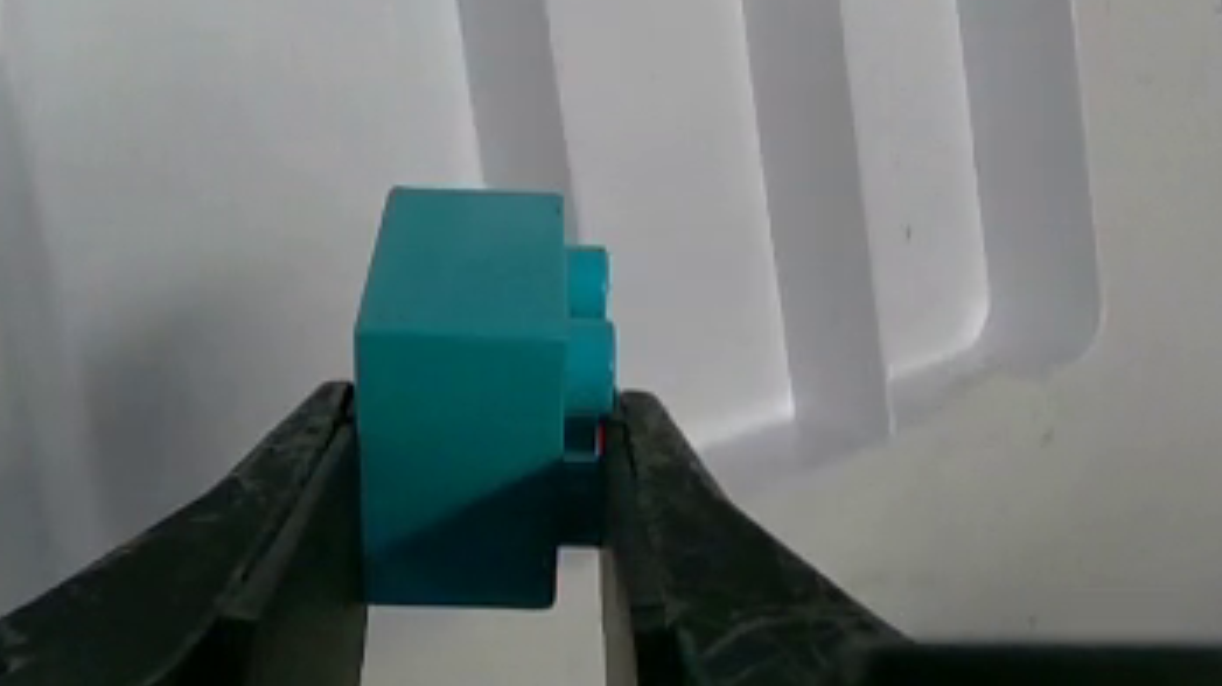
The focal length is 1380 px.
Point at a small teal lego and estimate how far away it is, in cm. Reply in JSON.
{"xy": [481, 337], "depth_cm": 12.8}
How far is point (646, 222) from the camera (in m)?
0.317
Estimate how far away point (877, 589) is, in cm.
36.9
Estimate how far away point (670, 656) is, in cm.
7.7
